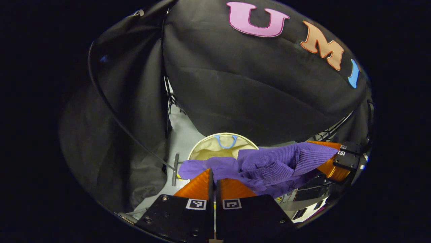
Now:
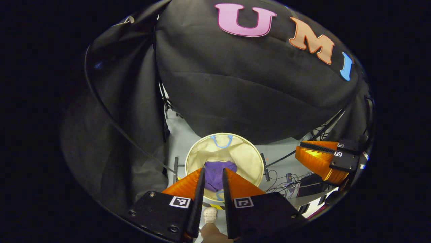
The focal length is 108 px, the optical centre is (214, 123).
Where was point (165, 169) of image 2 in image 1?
[165, 166]
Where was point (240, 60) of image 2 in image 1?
[250, 60]
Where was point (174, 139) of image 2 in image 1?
[176, 135]
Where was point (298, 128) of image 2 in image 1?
[302, 132]
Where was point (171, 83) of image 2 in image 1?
[177, 78]
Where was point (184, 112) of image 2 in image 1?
[187, 109]
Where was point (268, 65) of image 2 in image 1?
[278, 66]
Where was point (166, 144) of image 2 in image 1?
[167, 140]
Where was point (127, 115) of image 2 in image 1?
[130, 109]
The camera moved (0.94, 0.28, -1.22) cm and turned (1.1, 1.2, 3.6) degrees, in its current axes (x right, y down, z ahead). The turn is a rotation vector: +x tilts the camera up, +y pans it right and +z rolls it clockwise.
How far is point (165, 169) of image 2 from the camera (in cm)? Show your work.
Same point in image 1: (165, 166)
Lens distortion: too large to triangulate
Depth ≈ 62.7 cm
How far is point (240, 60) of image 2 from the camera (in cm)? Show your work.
Same point in image 1: (250, 60)
Lens distortion: too large to triangulate
Depth ≈ 35.4 cm
